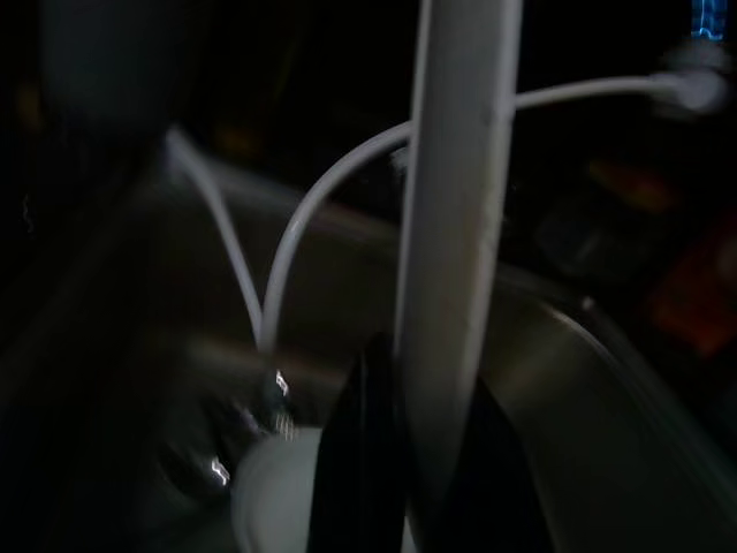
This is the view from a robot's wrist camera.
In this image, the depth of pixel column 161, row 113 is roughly 15.4 in.
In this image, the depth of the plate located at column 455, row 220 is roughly 2.6 in.
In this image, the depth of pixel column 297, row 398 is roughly 20.6 in.
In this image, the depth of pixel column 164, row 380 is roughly 18.1 in.
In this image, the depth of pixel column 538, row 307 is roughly 20.9 in.
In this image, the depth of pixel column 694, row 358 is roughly 20.7 in.
